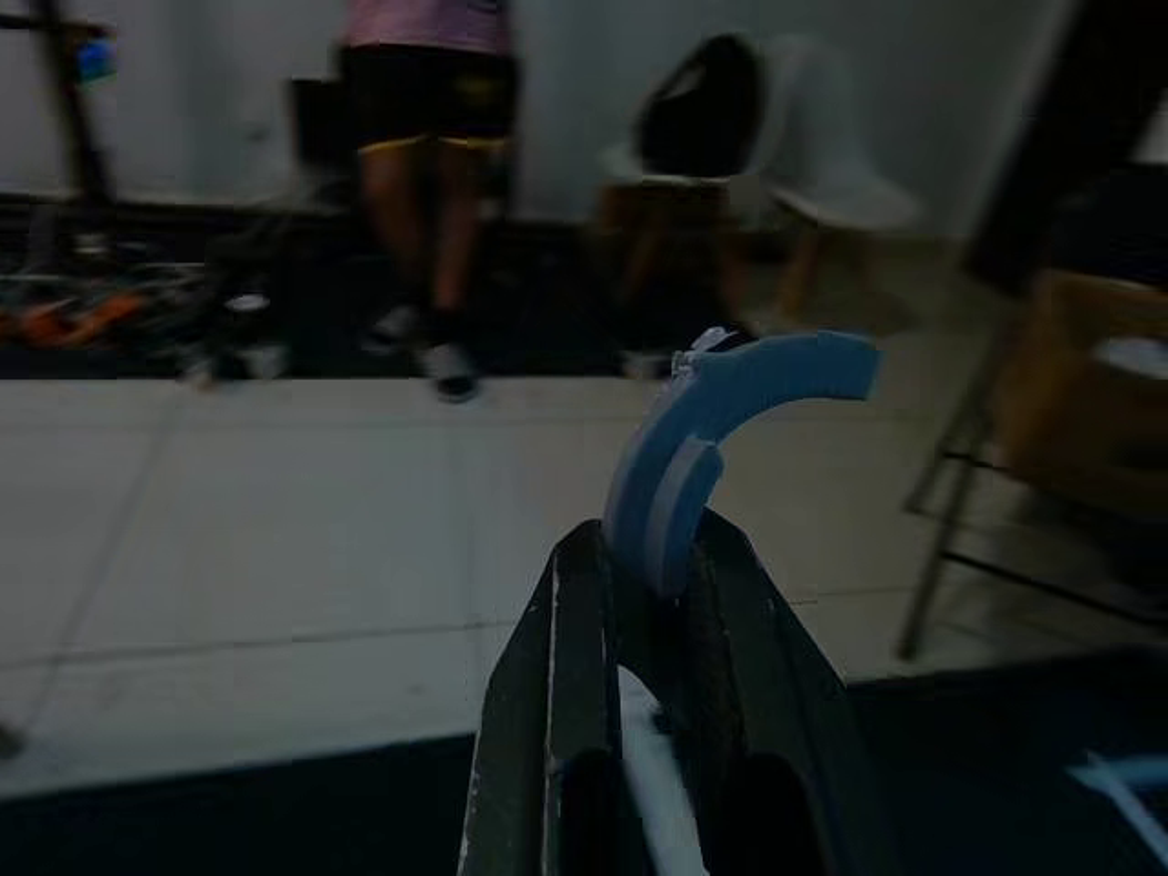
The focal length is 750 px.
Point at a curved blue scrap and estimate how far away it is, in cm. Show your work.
Pixel: (670, 464)
Endpoints: (611, 553), (819, 333)
Apparent span = √((819 − 611)² + (553 − 333)²) = 303 px
Physical span ≈ 3.6 cm
Depth = focal length × physical span / apparent span = 750 × 3.6 / 303 = 8.9 cm
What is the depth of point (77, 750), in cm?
90.6
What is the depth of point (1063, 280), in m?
1.01
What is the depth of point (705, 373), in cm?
8.3
